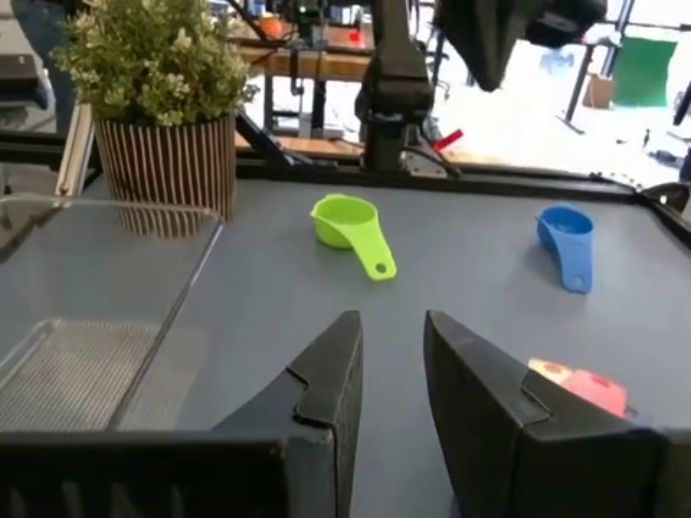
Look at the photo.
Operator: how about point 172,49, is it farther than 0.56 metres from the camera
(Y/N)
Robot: N.
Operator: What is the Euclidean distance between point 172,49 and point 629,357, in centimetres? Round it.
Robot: 45 centimetres.
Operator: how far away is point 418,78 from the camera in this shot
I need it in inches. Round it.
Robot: 22 inches.
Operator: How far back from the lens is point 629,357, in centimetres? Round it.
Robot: 37 centimetres.
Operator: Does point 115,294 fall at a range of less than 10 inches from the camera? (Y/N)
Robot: N.
